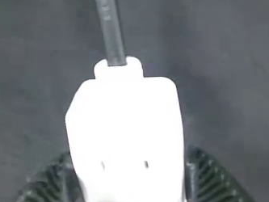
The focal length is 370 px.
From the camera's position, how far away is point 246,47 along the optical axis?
12.8cm

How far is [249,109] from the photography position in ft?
0.454

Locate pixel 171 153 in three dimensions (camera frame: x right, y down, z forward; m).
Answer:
(0.011, 0.016, 0.108)

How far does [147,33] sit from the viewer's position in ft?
0.419

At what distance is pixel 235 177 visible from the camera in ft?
0.503

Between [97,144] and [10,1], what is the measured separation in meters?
0.058

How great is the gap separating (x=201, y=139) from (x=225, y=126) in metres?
0.011

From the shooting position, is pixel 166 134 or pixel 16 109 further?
pixel 16 109

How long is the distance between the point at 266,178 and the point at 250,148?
1.7 cm

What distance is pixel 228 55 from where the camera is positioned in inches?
5.09

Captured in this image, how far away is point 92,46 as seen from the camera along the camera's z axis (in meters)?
0.131

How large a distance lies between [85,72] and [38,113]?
2.7 centimetres

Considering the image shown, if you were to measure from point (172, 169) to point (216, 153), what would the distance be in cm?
4.4

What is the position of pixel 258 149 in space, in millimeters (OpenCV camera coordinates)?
(50, 20, 146)

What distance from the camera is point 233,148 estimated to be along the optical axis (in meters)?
0.147

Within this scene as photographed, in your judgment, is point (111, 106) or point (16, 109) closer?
point (111, 106)

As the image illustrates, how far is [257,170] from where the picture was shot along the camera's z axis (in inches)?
5.95

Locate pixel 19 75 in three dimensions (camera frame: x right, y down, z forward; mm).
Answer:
(-43, -9, 138)

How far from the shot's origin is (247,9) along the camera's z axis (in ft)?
0.398

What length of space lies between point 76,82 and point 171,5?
0.147 feet

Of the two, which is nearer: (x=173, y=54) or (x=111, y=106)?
(x=111, y=106)
